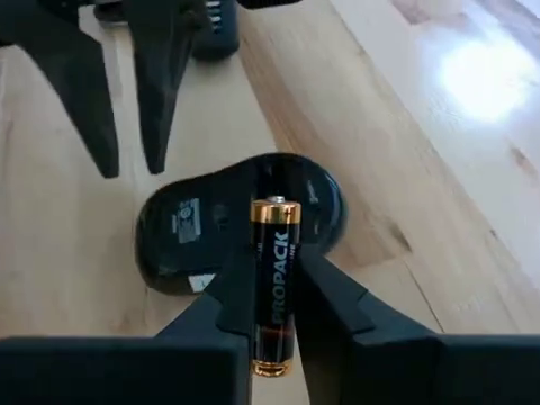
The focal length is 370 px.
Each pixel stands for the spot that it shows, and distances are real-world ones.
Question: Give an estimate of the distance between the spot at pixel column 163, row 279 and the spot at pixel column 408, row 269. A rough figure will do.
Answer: 122 millimetres

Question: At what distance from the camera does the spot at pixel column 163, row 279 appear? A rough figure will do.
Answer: 163 millimetres

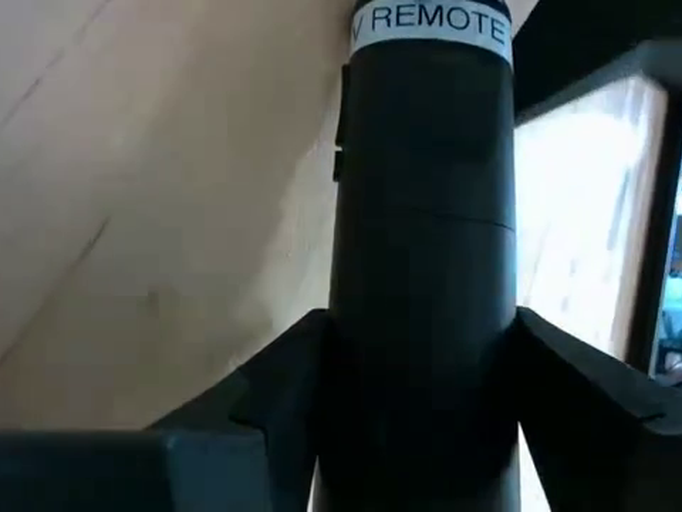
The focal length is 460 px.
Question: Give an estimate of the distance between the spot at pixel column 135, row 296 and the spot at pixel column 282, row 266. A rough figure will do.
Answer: 33 millimetres

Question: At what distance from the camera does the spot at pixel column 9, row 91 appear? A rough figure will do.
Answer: 70 millimetres

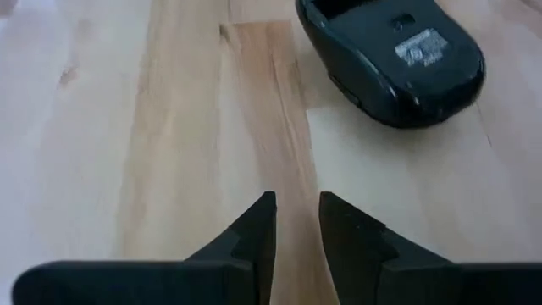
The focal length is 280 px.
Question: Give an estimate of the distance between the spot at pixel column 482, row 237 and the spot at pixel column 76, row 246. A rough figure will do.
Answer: 176 millimetres

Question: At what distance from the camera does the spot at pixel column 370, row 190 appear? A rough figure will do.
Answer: 129 millimetres

